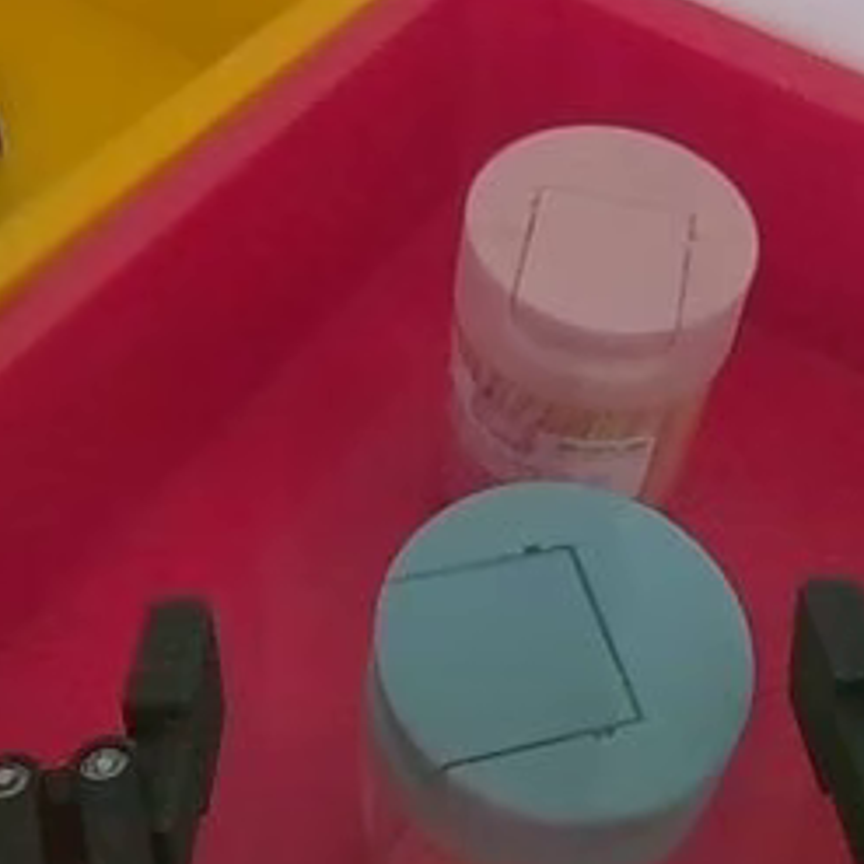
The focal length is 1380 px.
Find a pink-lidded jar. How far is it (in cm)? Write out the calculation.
Position in the image: (610, 243)
Endpoints: (455, 304), (738, 320)
Size in the image = √((738 − 455)² + (320 − 304)²) = 283 px
Physical size ≈ 4.6 cm
Distance = focal length × physical size ÷ size in the image = 1380 × 4.6 ÷ 283 = 22.4 cm
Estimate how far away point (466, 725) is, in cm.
16.9
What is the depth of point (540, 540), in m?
0.185
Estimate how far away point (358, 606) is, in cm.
26.9
